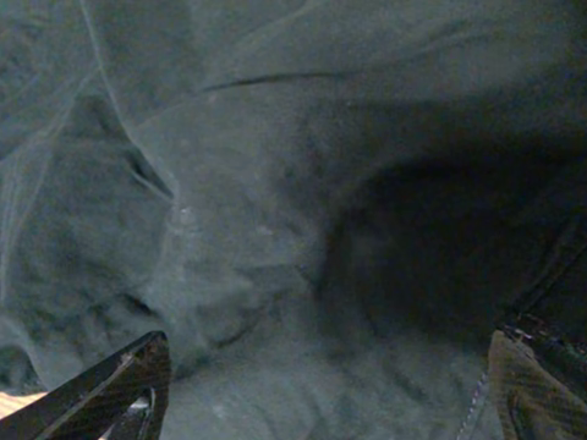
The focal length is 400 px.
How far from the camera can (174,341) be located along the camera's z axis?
17.5 cm

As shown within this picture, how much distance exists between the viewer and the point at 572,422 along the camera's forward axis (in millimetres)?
58

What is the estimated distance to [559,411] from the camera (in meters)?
0.062

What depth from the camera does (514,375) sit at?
0.256 ft

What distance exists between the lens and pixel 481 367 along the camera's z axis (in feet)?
0.431

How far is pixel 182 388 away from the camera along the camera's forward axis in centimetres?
16.6

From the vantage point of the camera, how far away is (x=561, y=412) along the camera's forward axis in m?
0.062

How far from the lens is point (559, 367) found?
0.068 m
